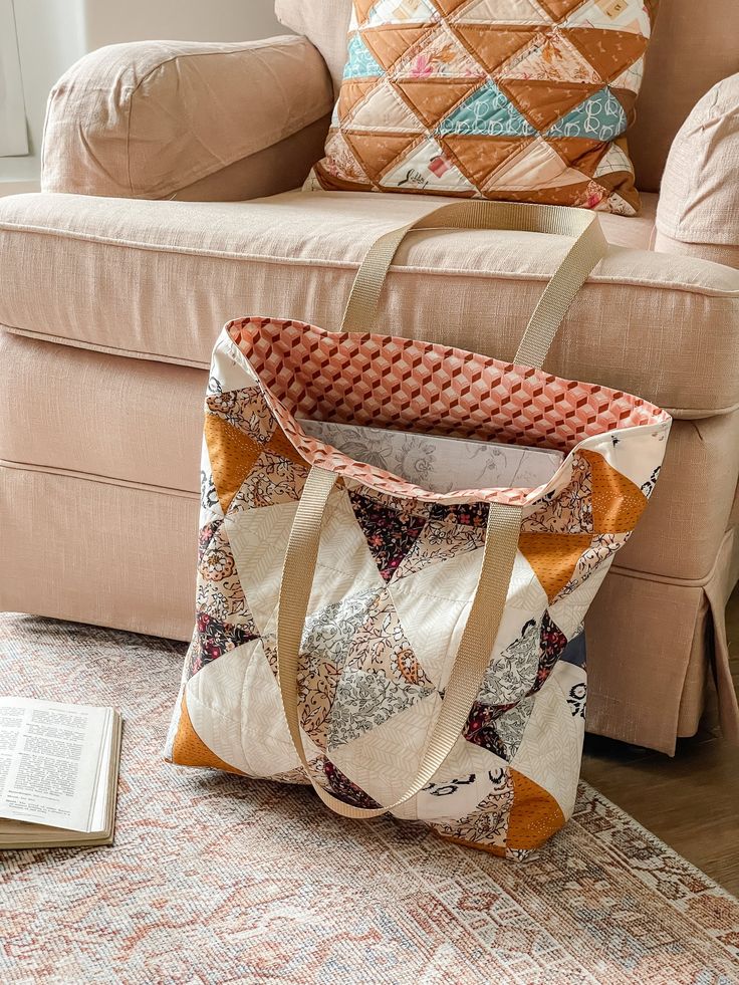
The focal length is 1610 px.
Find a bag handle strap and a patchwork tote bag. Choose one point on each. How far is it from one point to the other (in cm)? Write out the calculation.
Bag handle strap: at (467, 647), depth ~ 141.4 cm
Patchwork tote bag: at (407, 557), depth ~ 147.4 cm
Difference in the image plane ~ 9.2 cm
Depth difference = 147.4 - 141.4 = 6.0 cm
Total distance = sqrt(difference in the image plane**2 + depth difference**2) = sqrt(9.2**2 + 6.0**2) = 11.0 cm
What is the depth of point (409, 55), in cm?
203.0
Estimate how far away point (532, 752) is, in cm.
146.1
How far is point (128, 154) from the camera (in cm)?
188.8
